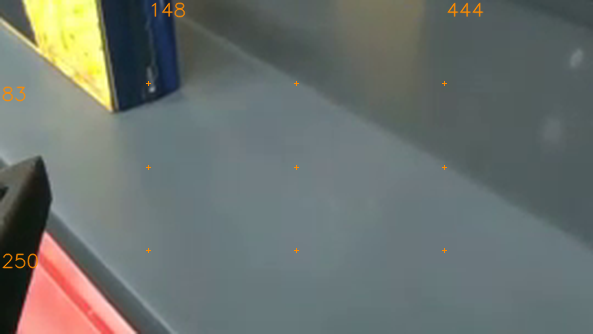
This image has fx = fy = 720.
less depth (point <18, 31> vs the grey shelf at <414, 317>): The grey shelf at <414, 317>.
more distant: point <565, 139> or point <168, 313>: Point <565, 139>.
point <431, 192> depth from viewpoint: 28.0 centimetres.
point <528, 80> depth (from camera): 35.0 centimetres.
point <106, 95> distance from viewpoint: 31.1 centimetres.
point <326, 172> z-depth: 28.8 centimetres.
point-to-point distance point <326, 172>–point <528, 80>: 12.5 centimetres.
